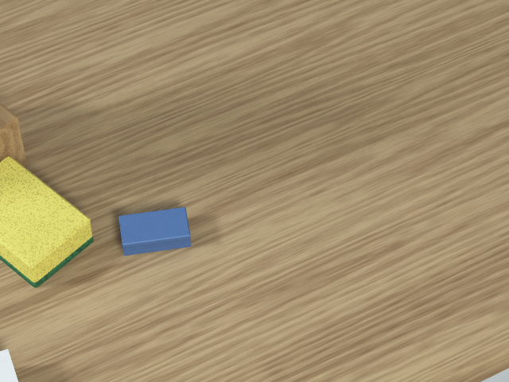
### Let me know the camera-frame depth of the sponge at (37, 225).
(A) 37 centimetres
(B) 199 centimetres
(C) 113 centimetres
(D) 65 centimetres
(C)

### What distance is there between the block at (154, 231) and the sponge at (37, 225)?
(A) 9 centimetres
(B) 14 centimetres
(A)

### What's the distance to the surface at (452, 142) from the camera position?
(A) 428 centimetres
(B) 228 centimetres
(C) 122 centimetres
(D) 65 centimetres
(C)

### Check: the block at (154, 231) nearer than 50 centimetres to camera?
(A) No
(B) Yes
(A)

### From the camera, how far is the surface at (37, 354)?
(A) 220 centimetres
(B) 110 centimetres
(B)

